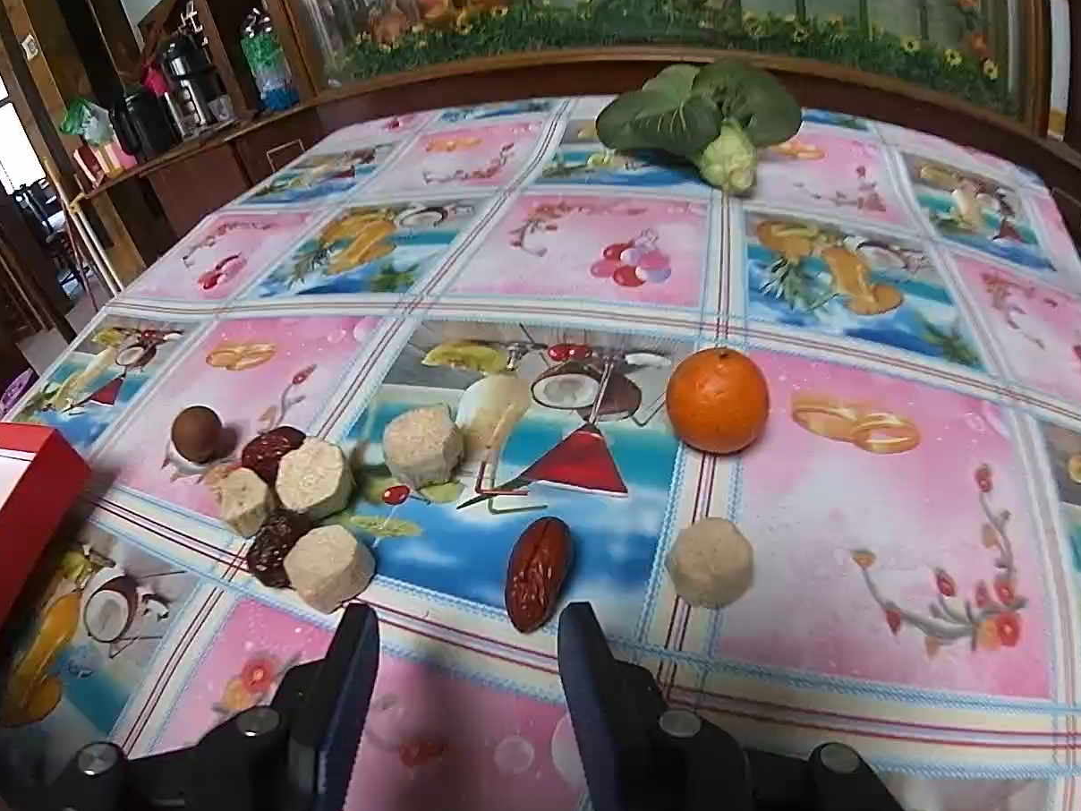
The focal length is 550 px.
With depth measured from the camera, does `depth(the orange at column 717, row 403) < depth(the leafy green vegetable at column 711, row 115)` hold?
yes
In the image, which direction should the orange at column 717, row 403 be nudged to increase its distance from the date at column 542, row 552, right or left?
right
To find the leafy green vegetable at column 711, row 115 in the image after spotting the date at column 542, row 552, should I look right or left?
right
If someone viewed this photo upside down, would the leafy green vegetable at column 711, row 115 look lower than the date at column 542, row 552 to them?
yes
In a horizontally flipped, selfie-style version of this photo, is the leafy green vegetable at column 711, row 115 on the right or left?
left
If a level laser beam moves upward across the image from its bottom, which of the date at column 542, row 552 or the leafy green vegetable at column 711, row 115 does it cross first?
the date
